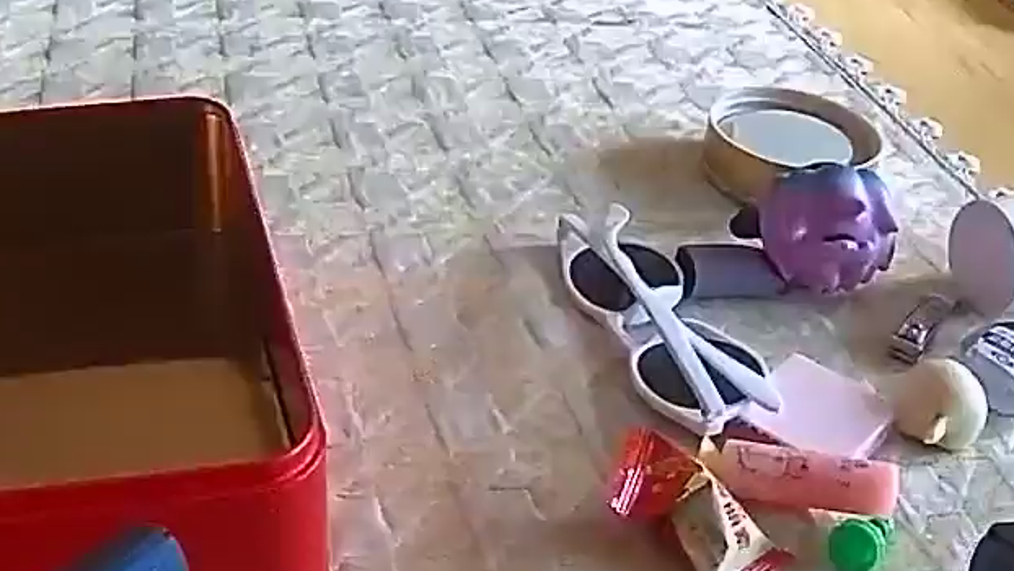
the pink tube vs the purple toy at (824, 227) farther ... The purple toy
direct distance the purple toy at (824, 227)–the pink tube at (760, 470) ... 5 in
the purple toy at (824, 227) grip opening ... 2 in
